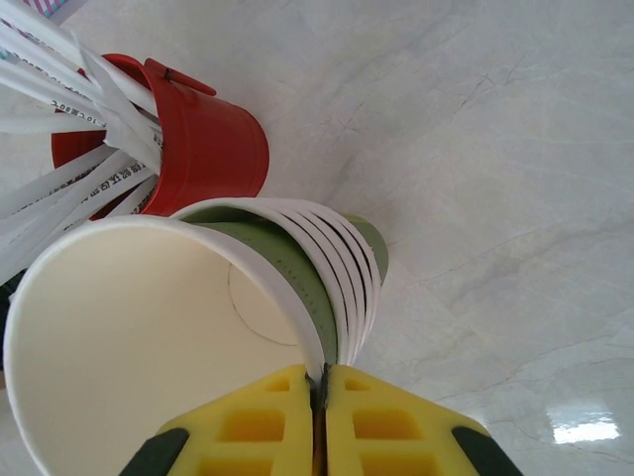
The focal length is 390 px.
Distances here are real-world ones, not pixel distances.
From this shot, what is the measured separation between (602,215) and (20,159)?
1.787 ft

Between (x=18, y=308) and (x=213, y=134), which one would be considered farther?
(x=213, y=134)

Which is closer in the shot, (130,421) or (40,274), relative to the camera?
(40,274)

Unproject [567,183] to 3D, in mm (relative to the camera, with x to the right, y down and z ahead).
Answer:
(158, -34, 239)

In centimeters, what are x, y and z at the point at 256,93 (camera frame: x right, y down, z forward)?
(-4.5, -11.7, 31.3)

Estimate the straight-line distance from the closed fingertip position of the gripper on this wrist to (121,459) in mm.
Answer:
73

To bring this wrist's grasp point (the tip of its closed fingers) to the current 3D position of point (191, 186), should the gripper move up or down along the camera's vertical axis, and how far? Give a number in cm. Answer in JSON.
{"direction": "up", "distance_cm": 6.7}

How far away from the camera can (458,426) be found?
6.2cm

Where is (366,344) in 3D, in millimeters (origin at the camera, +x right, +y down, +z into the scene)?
(41, 81, 299)

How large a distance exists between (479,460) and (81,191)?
9.33 inches

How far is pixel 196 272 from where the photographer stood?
0.498 ft

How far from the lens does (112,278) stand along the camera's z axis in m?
0.12

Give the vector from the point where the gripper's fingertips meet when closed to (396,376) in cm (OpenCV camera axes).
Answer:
(6.2, 6.8, 20.0)

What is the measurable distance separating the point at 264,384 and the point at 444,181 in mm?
223

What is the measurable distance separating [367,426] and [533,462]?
0.872 feet

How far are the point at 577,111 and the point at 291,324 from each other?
9.60 inches

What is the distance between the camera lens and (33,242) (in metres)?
0.21

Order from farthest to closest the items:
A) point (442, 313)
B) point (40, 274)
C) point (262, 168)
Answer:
point (262, 168) → point (442, 313) → point (40, 274)

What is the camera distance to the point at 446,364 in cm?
27.8

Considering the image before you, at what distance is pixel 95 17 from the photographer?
36.9cm

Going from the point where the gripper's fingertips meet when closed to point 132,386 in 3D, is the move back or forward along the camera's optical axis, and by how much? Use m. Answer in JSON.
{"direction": "forward", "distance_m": 0.037}

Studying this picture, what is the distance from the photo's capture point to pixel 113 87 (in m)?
0.23

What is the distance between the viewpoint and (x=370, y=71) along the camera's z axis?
277 mm

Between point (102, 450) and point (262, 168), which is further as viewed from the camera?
point (262, 168)

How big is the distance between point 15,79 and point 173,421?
0.23m

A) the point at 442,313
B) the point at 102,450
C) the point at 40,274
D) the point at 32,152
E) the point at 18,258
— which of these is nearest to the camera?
the point at 40,274

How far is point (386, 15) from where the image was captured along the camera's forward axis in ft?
0.88
